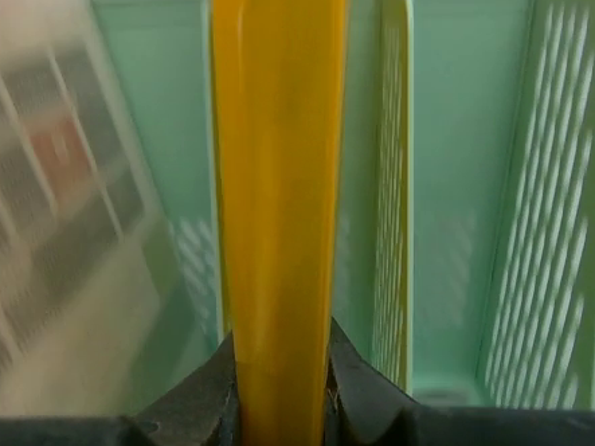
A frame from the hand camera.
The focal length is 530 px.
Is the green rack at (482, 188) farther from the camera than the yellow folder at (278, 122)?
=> Yep
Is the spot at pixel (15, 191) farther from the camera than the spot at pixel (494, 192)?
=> Nope
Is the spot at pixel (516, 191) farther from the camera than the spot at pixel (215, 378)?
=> Yep
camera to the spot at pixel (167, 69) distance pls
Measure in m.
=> 0.276
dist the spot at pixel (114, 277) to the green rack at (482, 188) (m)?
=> 0.190
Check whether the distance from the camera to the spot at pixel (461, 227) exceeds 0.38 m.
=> Nope
